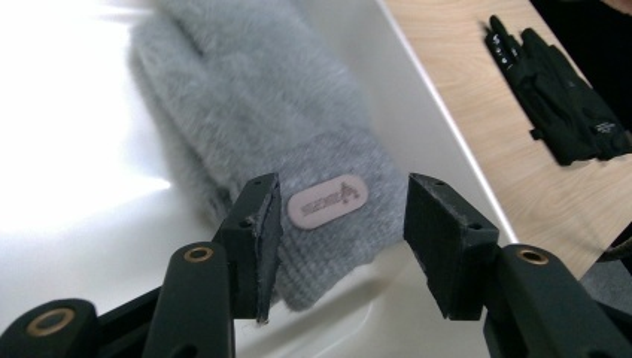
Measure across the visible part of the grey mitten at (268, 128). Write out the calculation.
True span ≈ 8.7 cm
Edges: (207, 174), (346, 71)
Span in pixels = √((346 − 207)² + (174 − 71)²) = 173 px
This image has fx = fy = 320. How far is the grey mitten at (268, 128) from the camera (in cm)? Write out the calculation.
Distance from the camera = focal length × true span ÷ span in pixels = 320 × 8.7 ÷ 173 = 16.1 cm
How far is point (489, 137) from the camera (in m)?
0.335
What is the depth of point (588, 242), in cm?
33.3
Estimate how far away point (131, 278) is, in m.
0.154
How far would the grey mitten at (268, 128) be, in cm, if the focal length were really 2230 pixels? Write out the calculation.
Distance from the camera = focal length × true span ÷ span in pixels = 2230 × 8.7 ÷ 173 = 112.1 cm
